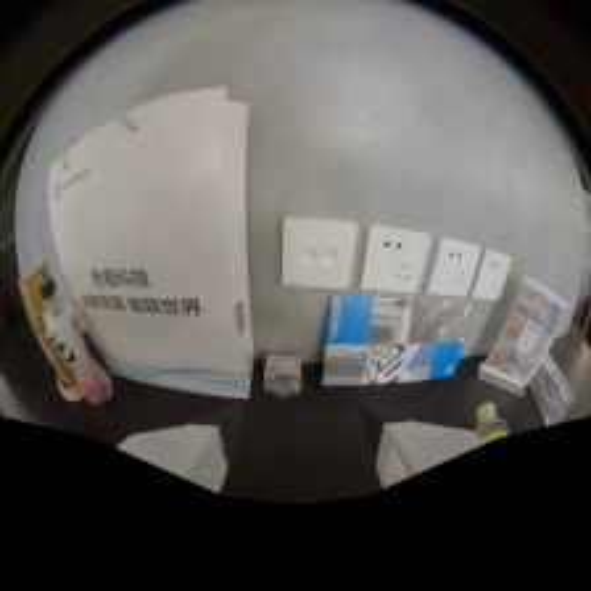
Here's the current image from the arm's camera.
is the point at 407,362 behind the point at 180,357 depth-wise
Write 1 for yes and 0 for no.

1

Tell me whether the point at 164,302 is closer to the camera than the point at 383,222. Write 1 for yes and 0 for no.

1

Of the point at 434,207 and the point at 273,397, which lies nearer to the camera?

The point at 434,207 is closer.

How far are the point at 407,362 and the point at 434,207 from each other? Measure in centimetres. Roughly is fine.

Just about 23 cm.

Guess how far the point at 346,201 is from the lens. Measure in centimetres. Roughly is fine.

I'd estimate 24 cm.

